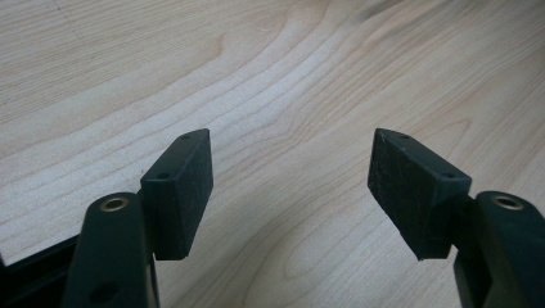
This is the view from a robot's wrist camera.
Q1. What distance separates point <103, 146> from the camera?
A1. 13.0 cm

Q2. how far between point <103, 146> and point <89, 149>
A2. 0.6 cm

Q3. Which is at a greater distance from the camera, point <289, 202> or point <459, 220>?
A3. point <289, 202>

Q4. Point <363, 51> is it farther from camera than point <382, 244>? Answer yes or no.
A4. yes

Q5. What's the camera's distance to point <89, 149>?
A5. 12.8 cm

Q6. what depth is point <279, 123> at
A6. 15.1 cm

Q7. Using depth, how far is point <459, 220> from point <289, 202>?
A7. 7.4 cm

Q8. How far off is point <382, 244> from point <363, 51>?
A8. 12.4 cm

